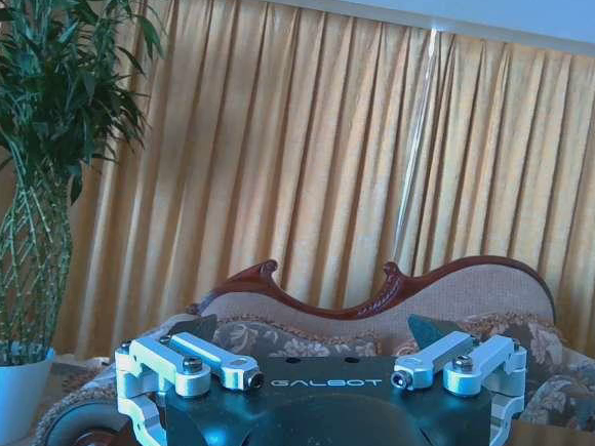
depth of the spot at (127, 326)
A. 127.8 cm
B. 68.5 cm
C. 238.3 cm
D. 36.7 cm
C. 238.3 cm
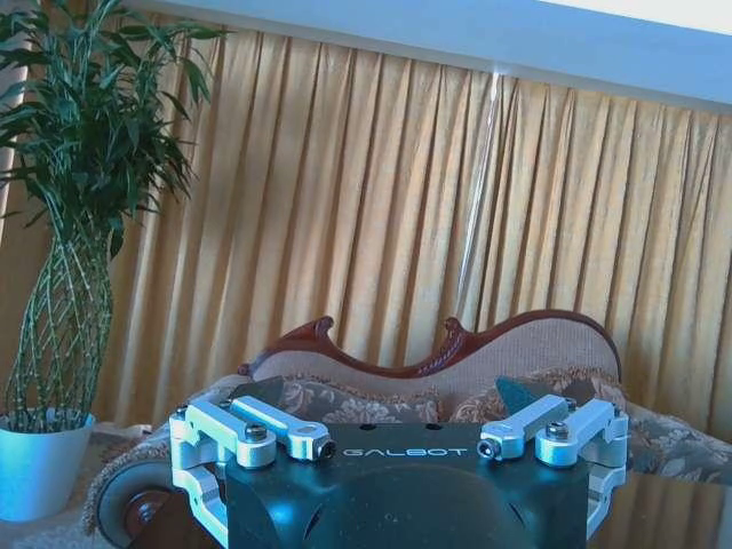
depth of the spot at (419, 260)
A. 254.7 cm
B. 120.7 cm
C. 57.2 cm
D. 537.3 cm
A. 254.7 cm
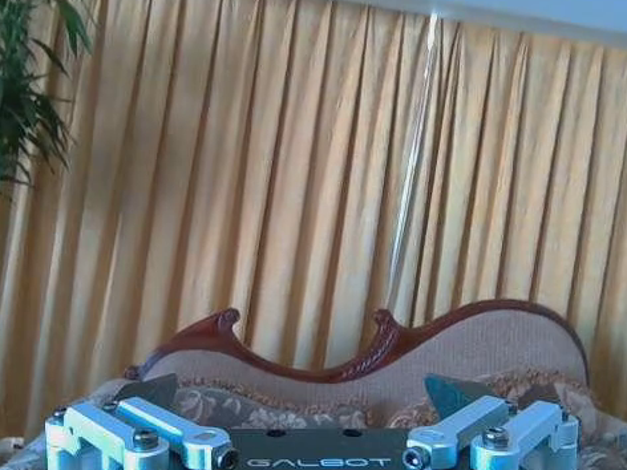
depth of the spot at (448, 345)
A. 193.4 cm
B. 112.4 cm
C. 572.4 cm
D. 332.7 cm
A. 193.4 cm
